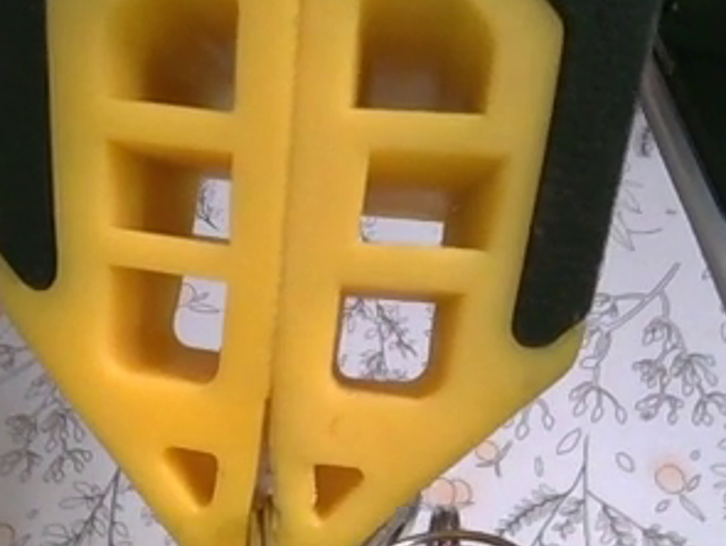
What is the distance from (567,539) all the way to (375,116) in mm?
237

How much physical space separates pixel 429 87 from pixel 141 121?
0.086 ft

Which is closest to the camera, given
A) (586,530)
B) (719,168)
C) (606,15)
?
(606,15)

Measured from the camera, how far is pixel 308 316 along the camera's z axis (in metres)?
0.081

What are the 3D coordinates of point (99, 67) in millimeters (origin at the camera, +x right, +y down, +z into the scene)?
(-21, -17, 76)

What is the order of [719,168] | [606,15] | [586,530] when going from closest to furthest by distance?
1. [606,15]
2. [586,530]
3. [719,168]

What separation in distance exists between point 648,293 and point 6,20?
11.48 inches

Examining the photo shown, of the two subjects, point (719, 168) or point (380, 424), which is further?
point (719, 168)

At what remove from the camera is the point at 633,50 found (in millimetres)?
74

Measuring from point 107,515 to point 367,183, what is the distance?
0.740 ft

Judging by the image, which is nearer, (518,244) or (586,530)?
(518,244)

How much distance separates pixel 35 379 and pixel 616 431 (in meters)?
0.186

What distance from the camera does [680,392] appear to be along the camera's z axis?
31.6cm

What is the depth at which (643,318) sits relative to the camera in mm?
331

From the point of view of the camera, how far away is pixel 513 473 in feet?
0.975

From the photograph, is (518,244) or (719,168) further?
(719,168)

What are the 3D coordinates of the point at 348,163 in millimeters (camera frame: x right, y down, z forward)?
(-1, -9, 76)

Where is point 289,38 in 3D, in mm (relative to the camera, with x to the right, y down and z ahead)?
(-6, -18, 73)

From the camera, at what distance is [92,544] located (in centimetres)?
27.5

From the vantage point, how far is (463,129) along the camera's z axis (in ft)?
0.249

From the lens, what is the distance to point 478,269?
0.079 m

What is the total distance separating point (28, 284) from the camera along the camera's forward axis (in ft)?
0.267

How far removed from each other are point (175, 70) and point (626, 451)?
0.814ft
